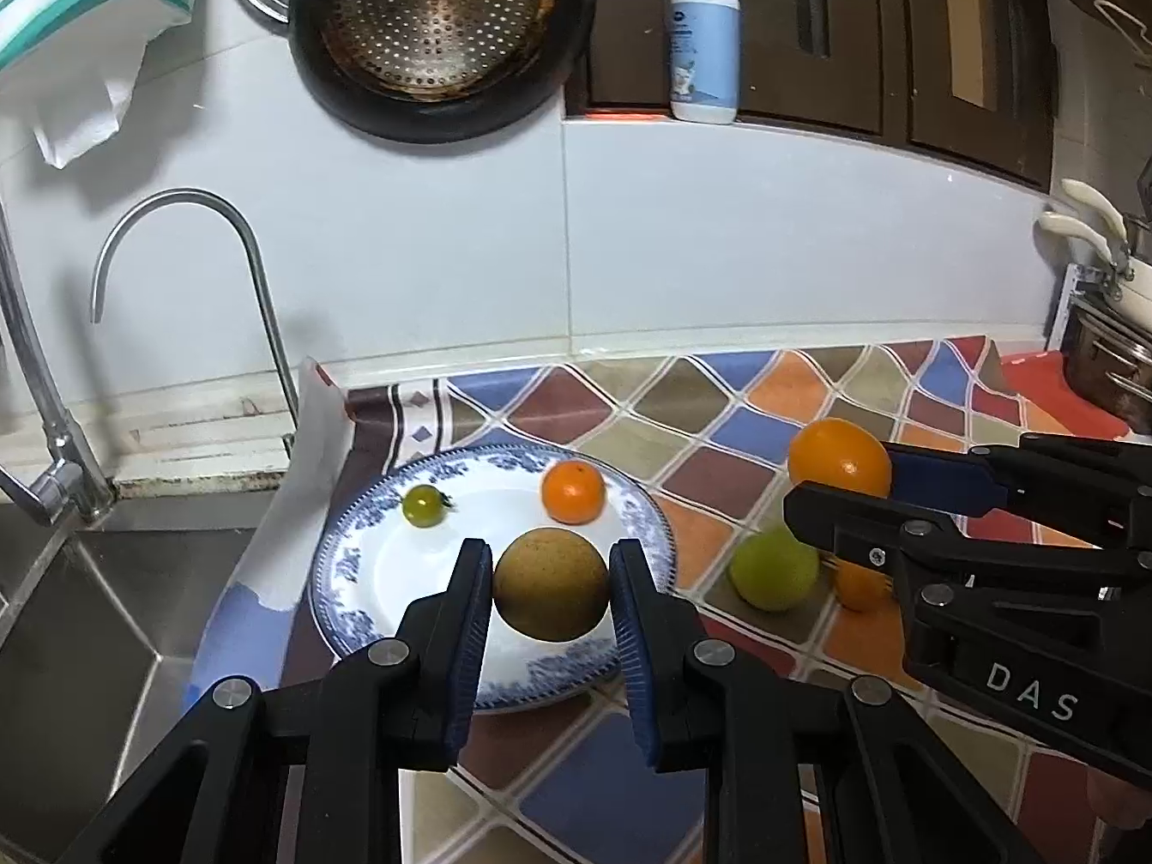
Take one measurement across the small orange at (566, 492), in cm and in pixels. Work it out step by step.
True span ≈ 4.3 cm
Edges: (539, 492), (606, 492)
Apparent span = 606 - 539 = 67 px
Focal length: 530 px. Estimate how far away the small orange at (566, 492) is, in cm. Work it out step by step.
Depth = focal length × true span / apparent span = 530 × 4.3 / 67 = 34.0 cm
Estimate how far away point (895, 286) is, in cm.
46.8
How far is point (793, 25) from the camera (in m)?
0.390
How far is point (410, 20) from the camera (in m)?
0.274
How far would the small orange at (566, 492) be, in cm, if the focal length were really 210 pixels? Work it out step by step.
Depth = focal length × true span / apparent span = 210 × 4.3 / 67 = 13.5 cm
